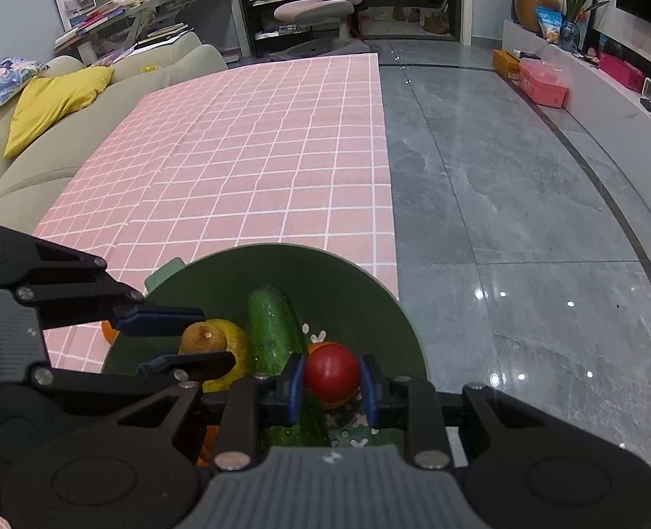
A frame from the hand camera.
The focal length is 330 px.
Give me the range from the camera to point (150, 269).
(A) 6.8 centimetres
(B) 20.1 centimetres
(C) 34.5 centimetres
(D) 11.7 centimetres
(C) 34.5 centimetres
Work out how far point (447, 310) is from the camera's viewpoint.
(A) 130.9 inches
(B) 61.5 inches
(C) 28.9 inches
(C) 28.9 inches
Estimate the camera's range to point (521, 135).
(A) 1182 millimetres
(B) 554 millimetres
(A) 1182 millimetres
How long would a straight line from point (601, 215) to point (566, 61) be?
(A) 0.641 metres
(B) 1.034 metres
(B) 1.034 metres
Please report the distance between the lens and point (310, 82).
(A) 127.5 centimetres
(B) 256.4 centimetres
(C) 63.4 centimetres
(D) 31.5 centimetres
(C) 63.4 centimetres
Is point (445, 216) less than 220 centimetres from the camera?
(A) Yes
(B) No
(A) Yes
